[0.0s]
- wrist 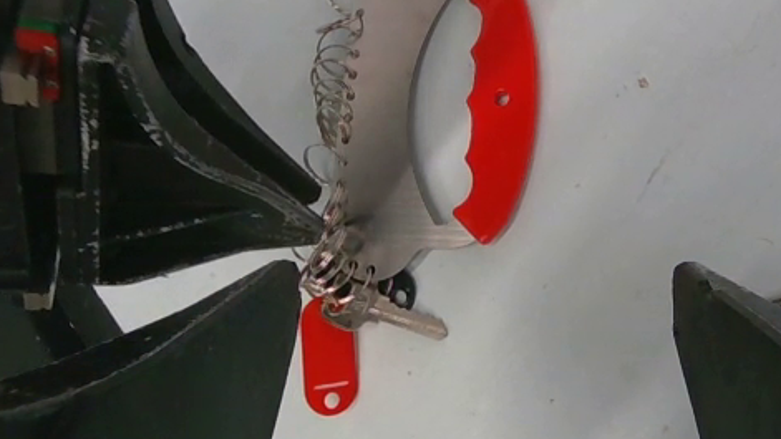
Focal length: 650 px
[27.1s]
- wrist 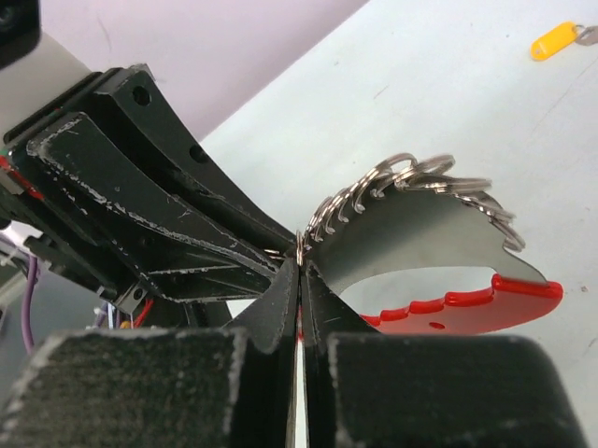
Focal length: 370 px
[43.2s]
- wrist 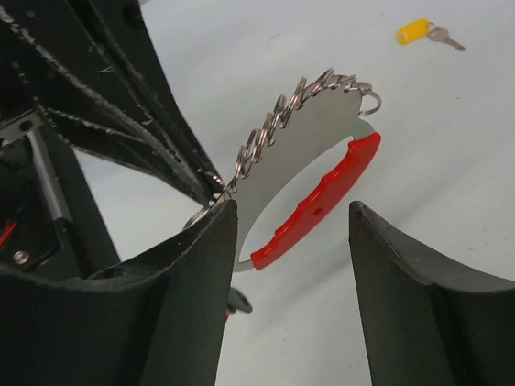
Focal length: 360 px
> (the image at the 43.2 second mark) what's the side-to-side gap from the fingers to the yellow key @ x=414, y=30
6.2 in to the right
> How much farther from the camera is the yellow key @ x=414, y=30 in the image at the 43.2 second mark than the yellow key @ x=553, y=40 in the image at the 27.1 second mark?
3.5 in
